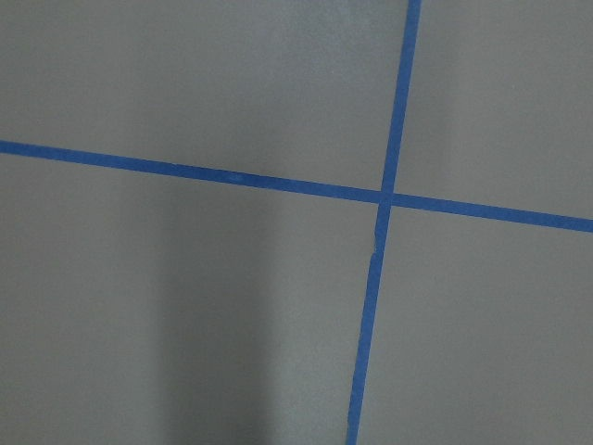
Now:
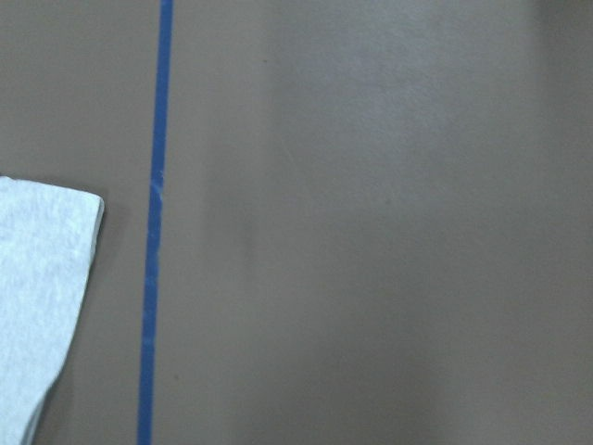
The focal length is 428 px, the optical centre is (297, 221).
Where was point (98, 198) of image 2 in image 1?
out of view
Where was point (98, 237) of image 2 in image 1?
out of view
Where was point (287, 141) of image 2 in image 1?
out of view
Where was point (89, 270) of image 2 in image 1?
out of view
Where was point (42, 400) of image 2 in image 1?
out of view
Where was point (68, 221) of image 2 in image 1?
out of view
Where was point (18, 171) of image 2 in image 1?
out of view
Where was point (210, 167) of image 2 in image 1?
out of view
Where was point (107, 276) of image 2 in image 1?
out of view
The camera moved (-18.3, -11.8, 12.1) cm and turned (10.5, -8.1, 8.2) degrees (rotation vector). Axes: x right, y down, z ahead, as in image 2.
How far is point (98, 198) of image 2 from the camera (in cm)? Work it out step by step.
Same point in image 1: out of view, so can't triangulate
Estimated depth ≈ 29.4 cm
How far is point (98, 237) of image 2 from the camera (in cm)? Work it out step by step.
Same point in image 1: out of view, so can't triangulate
Estimated depth ≈ 30.0 cm
